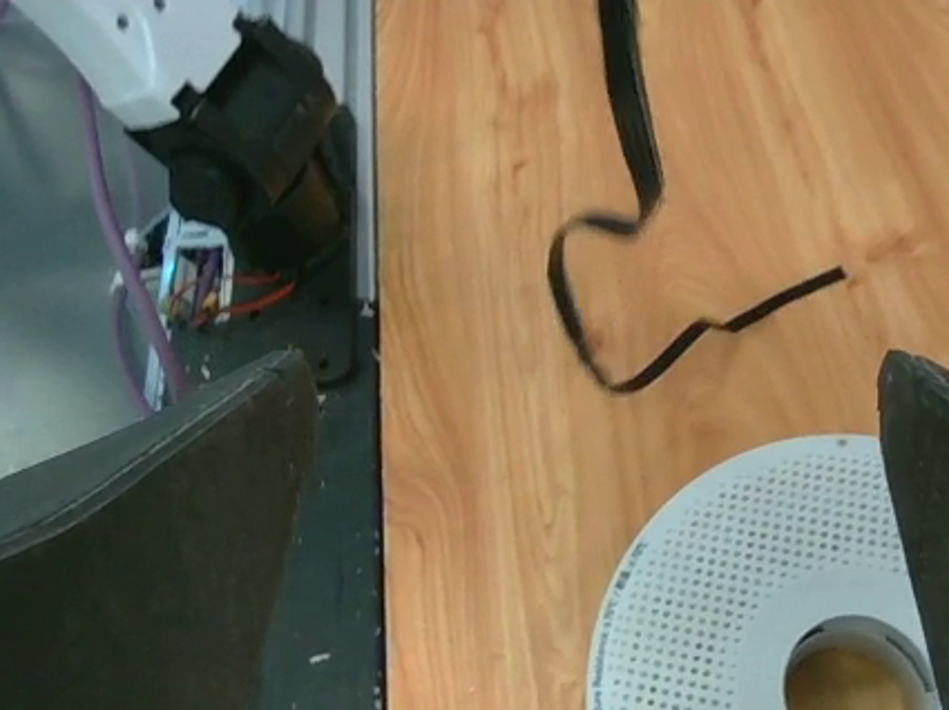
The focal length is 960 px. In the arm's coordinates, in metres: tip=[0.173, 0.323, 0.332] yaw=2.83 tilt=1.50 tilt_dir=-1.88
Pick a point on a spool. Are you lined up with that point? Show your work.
Spool: pixel (760, 579)
Going straight down, the gripper lands at: (642, 706)
Offset right in the picture ≈ 0.047 m
Offset up in the picture ≈ 0.044 m
Picture right, in the arm's axes = (cos(yaw), sin(yaw)) = (cos(2.83), sin(2.83)) = (-0.952, 0.307)
Picture up, in the arm's axes = (-sin(yaw), cos(yaw)) = (-0.307, -0.952)
Move = offset right * picture right + offset up * picture up = 0.047 * (-0.952, 0.307) + 0.044 * (-0.307, -0.952) = (-0.058, -0.027) m
Target = tip + move = (0.173, 0.323) + (-0.058, -0.027) = (0.115, 0.296) m
Distance to move = sqrt((-0.058)^2 + (-0.027)^2) = 0.064 m
Lined up (within 0.02 m)? 0.064 >= 0.02, so no
